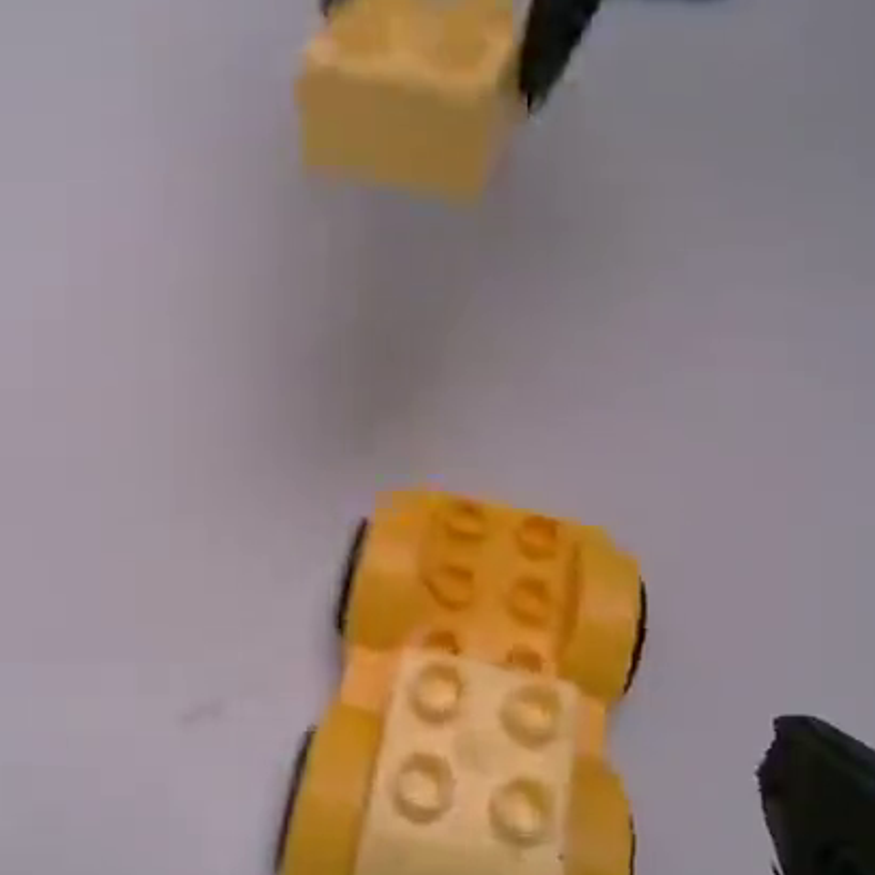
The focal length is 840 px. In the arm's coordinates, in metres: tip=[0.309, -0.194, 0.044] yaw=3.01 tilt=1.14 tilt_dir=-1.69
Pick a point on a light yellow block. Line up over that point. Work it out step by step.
Light yellow block: at (399, 119)
Where the gripper would land: (370, 866)
Offset right in the picture: about 0.006 m
Offset up in the picture: about 0.090 m
Picture right, in the arm's axes = (cos(yaw), sin(yaw)) = (cos(3.01), sin(3.01)) = (-0.991, 0.131)
Picture up, in the arm's axes = (-sin(yaw), cos(yaw)) = (-0.131, -0.991)
Move = offset right * picture right + offset up * picture up = 0.006 * (-0.991, 0.131) + 0.090 * (-0.131, -0.991) = (-0.018, -0.088) m
New position = tip + move = (0.309, -0.194) + (-0.018, -0.088) = (0.291, -0.282) m
Length of the move = sqrt((-0.018)^2 + (-0.088)^2) = 0.090 m
Lined up to begin with (within 0.02 m)? 0.090 >= 0.02, so no
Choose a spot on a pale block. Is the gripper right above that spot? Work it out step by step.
Pale block: at (468, 867)
Where the gripper would land: (370, 866)
Offset right in the picture: about 0.015 m
Offset up in the picture: about -0.001 m
Picture right, in the arm's axes = (cos(yaw), sin(yaw)) = (cos(3.01), sin(3.01)) = (-0.991, 0.131)
Picture up, in the arm's axes = (-sin(yaw), cos(yaw)) = (-0.131, -0.991)
Move = offset right * picture right + offset up * picture up = 0.015 * (-0.991, 0.131) + (-0.001) * (-0.131, -0.991) = (-0.015, 0.003) m
New position = tip + move = (0.309, -0.194) + (-0.015, 0.003) = (0.294, -0.191) m
Length of the move = sqrt((-0.015)^2 + 0.003^2) = 0.015 m
Lined up (within 0.02 m)? 0.015 < 0.02, so yes
